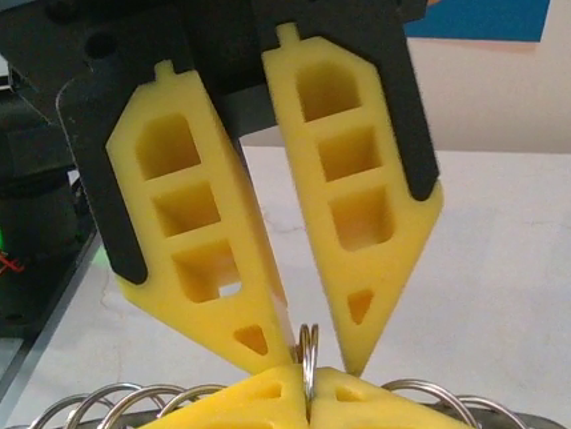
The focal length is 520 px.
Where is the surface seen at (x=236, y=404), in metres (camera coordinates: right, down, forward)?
(-0.007, 0.027, 0.076)

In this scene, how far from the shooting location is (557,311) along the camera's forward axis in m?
0.390

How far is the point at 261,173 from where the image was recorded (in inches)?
23.24

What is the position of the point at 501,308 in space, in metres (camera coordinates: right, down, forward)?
(0.163, 0.071, 0.390)

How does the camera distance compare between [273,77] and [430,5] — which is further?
[430,5]

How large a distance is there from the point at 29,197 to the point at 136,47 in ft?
1.083

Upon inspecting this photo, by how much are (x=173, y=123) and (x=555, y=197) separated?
1.816 ft

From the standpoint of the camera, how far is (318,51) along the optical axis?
0.311 ft

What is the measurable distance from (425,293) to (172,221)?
0.336m

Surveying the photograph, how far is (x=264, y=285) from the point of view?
3.78 inches

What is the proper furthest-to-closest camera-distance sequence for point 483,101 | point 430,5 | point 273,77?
point 483,101
point 430,5
point 273,77

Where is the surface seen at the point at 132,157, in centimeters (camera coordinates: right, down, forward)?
(-2.8, -1.0, 9.6)

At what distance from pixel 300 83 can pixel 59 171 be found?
340 millimetres

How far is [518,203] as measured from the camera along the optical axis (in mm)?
542

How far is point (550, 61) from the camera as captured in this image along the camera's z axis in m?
0.676

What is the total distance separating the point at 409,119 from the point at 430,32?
623mm

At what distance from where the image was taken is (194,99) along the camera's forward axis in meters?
0.096

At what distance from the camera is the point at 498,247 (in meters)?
0.465

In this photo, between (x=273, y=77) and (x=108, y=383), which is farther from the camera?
(x=108, y=383)

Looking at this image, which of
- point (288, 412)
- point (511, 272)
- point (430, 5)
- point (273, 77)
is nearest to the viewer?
point (288, 412)

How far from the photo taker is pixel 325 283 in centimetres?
9.6

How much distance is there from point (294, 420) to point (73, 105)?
6.7 centimetres

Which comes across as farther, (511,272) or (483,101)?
(483,101)
